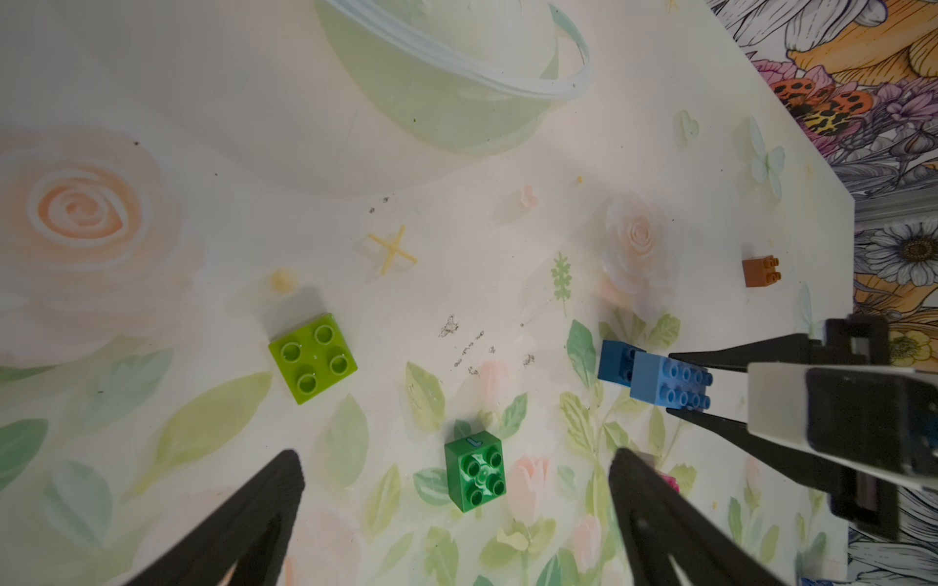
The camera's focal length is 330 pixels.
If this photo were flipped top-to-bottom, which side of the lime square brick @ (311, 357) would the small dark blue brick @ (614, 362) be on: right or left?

Right.

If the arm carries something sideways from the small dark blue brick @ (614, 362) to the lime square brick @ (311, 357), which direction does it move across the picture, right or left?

Left.

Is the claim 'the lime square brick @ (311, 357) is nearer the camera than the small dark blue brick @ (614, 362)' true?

Yes.

